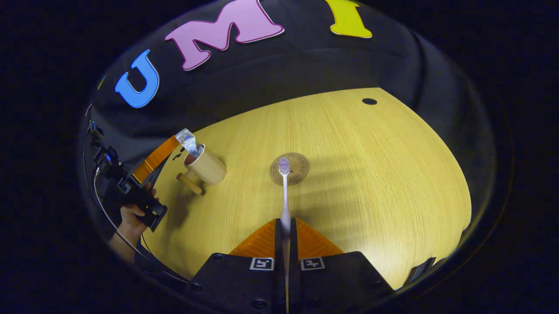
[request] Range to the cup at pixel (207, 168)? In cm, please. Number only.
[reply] 30.9
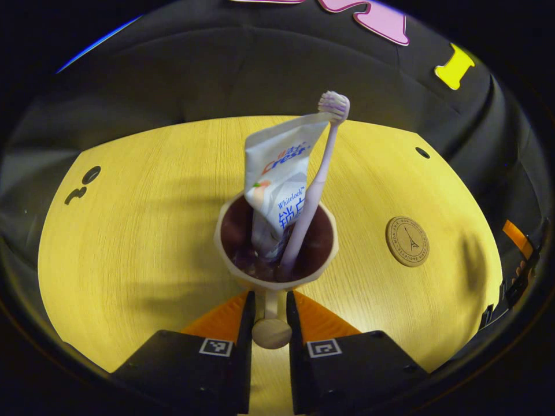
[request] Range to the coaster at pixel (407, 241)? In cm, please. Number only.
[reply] 22.4
